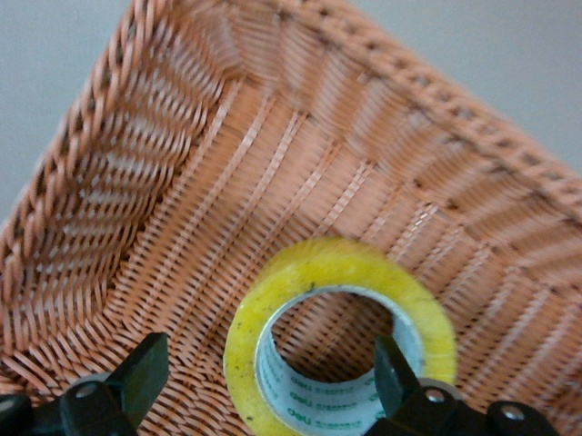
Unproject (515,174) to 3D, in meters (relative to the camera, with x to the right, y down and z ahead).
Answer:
(0.099, -0.021, 0.156)

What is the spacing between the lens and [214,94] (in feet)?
0.66

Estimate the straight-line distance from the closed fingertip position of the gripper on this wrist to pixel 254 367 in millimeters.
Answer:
15

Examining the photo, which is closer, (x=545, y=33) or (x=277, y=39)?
(x=277, y=39)

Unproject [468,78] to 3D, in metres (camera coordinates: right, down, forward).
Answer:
(0.101, -0.083, 0.203)

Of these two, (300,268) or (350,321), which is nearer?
(300,268)

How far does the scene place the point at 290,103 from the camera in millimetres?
203

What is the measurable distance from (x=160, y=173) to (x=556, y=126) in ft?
0.76

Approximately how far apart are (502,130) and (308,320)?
14.7cm

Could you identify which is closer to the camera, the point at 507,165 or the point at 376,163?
the point at 507,165

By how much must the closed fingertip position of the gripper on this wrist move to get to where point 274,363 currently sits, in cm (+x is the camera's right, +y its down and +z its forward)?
(-0.1, 2.0, 4.0)

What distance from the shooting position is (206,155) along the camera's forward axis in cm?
21.0

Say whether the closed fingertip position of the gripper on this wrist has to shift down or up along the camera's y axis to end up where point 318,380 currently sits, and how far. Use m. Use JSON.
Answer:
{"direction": "down", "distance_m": 0.039}

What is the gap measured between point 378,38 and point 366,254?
9.5cm

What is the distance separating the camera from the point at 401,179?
204 mm

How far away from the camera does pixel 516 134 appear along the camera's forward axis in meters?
0.15

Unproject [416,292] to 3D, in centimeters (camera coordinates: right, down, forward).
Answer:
(5.7, 3.3, 16.4)

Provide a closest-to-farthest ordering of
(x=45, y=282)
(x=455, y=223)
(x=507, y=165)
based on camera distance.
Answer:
(x=507, y=165), (x=45, y=282), (x=455, y=223)

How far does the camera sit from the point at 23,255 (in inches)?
6.48

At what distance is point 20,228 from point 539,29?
0.29m

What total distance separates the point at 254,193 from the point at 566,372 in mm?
223

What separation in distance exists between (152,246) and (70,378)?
82 millimetres

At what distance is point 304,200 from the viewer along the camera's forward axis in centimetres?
21.1

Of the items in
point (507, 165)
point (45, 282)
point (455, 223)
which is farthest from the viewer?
point (455, 223)

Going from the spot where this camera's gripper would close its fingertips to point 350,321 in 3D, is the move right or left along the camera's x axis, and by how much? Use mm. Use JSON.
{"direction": "right", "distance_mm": 46}

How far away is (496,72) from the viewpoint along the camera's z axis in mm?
202

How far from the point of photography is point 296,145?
0.21 metres
